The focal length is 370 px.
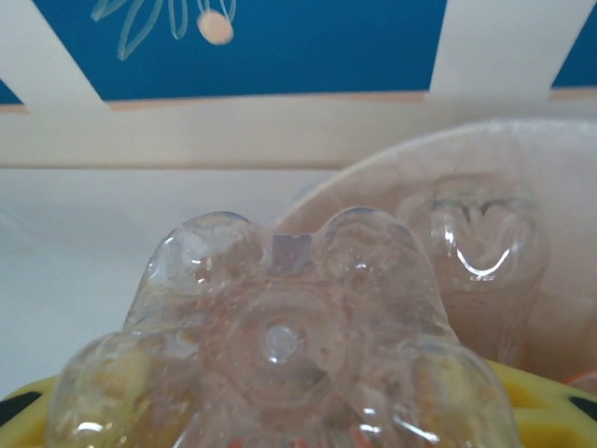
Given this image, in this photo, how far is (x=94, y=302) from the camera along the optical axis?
1.539 ft

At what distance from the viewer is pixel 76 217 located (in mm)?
552

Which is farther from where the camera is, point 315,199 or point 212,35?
point 212,35

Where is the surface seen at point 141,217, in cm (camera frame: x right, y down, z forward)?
(-22.7, -1.0, 53.5)

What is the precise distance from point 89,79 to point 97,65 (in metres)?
0.030

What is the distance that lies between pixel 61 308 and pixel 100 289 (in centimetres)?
5.4

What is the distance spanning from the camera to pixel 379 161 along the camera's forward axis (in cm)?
14.8

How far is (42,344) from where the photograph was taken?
44.8 cm

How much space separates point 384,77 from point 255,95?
15.5 cm

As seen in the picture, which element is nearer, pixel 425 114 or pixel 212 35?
pixel 212 35

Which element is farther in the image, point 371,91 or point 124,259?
point 124,259

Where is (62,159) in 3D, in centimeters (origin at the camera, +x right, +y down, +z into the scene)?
(-38.8, -10.8, 60.3)

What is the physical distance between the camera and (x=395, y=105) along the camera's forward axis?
0.434 m

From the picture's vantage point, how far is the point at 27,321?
467 mm

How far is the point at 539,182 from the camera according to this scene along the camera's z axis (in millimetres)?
159

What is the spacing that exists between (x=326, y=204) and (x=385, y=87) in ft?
1.049

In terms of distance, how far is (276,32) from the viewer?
376 millimetres
